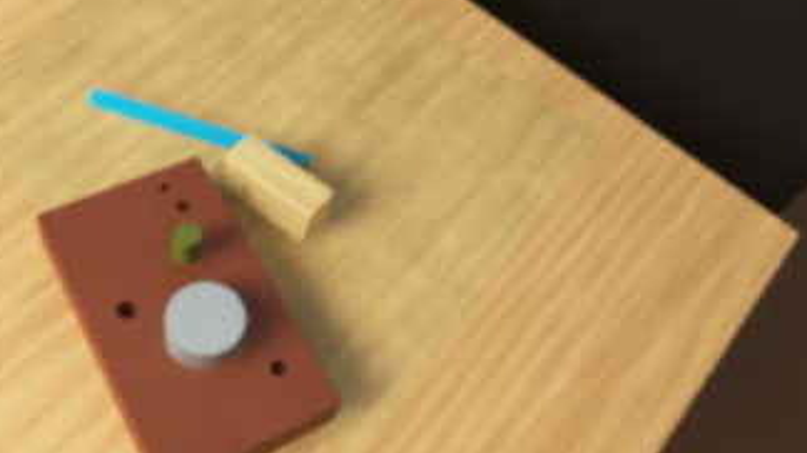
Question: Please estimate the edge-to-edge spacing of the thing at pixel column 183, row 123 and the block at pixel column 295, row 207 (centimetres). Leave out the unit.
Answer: 0.8

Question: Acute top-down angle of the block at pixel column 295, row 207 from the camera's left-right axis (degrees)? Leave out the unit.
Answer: 33

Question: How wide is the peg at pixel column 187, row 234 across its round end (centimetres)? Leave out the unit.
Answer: 1.7

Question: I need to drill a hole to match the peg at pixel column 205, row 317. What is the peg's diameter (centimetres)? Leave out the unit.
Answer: 4.7

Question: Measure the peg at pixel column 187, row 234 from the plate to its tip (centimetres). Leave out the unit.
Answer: 2.4

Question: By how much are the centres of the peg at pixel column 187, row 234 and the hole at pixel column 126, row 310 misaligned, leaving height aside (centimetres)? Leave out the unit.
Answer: 5.3

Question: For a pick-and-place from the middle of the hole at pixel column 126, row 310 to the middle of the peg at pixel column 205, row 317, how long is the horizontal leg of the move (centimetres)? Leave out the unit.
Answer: 4.9

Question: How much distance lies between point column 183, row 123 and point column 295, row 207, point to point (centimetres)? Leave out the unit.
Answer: 11.8

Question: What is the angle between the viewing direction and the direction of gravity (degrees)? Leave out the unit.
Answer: 34

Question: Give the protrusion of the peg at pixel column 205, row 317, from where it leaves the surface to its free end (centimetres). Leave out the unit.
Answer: 2.2

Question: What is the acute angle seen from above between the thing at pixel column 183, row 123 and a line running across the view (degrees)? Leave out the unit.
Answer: 12

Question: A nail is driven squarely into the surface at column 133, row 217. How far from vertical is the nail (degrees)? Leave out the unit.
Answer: 0

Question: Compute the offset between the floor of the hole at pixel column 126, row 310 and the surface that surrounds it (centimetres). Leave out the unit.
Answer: 1.2

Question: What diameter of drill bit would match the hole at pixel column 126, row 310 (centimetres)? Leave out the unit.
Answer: 1.3

